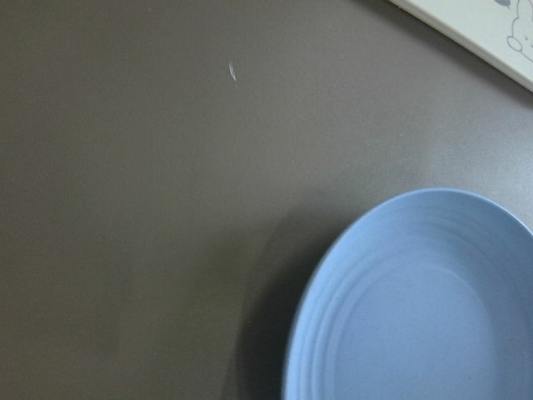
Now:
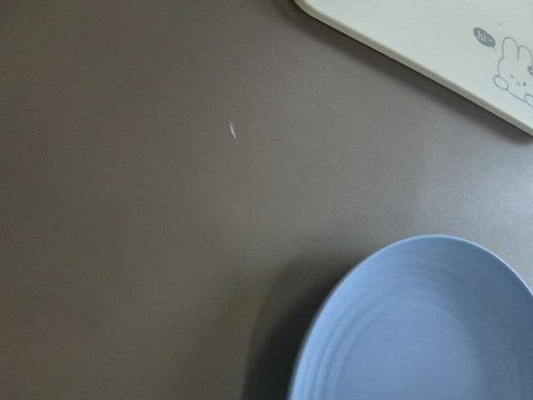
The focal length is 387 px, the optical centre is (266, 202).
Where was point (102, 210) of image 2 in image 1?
[89, 146]
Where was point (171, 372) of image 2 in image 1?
[160, 321]
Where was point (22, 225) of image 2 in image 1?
[1, 156]
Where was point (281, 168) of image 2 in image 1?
[283, 116]
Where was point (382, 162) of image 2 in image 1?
[390, 116]
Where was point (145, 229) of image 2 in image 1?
[135, 169]
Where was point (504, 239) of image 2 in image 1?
[513, 205]
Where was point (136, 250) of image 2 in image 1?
[125, 191]
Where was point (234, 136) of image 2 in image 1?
[233, 78]
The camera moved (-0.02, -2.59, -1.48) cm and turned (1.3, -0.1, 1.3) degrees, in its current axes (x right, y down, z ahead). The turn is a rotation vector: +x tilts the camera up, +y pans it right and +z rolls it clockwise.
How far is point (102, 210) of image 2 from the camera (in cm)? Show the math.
Same point in image 1: (89, 146)
Lens distortion: small
With the camera's turn undone = (89, 146) rotated by (-1.3, 0.1, -1.3) degrees = (89, 159)
Parallax in y = 159 - 210 = -51 px
Pixels from centre = 159 - 202 = -43 px
Depth = (focal length · move down - pixels from centre · move ahead) / parallax = (387 · (-2.59) - (-43) · (-1.48)) / (-51) = (-1002.33 - 63.64) / (-51) = -1065.97 / (-51) = 20.9 cm
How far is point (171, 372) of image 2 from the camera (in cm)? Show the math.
Same point in image 1: (160, 321)
Lens distortion: small
With the camera's turn undone = (160, 321) rotated by (-1.3, 0.1, -1.3) degrees = (163, 333)
Parallax in y = 333 - 372 = -39 px
Pixels from centre = 333 - 202 = 131 px
Depth = (focal length · move down - pixels from centre · move ahead) / parallax = (387 · (-2.59) - 131 · (-1.48)) / (-39) = (-1002.33 - (-193.88)) / (-39) = -808.45 / (-39) = 20.7 cm
